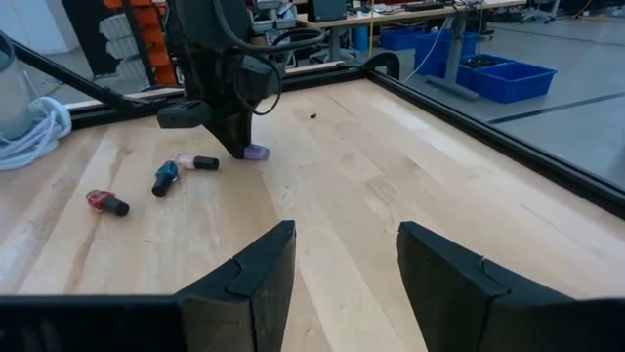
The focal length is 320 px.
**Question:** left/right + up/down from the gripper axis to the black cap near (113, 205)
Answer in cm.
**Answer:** Move the gripper 23.1 cm to the left and 9.5 cm down.

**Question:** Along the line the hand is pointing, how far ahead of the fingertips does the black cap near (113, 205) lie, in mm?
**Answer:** It's 216 mm.

